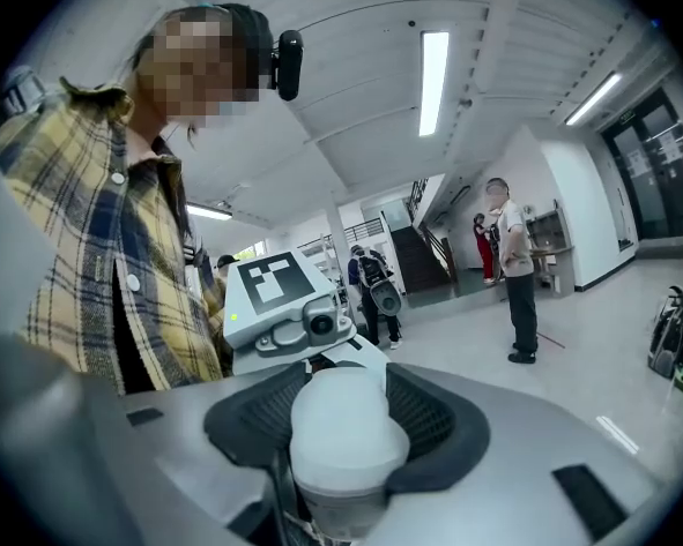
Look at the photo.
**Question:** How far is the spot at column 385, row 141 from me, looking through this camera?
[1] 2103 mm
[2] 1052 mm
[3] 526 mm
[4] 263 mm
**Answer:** [1]

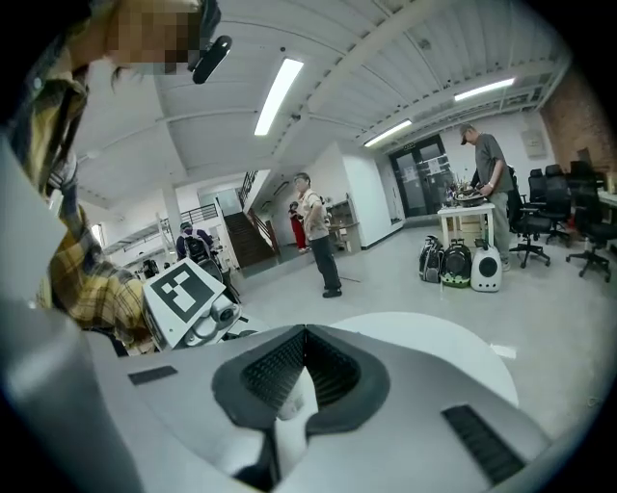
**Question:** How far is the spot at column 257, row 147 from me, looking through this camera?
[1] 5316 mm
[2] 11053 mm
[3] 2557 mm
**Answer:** [3]

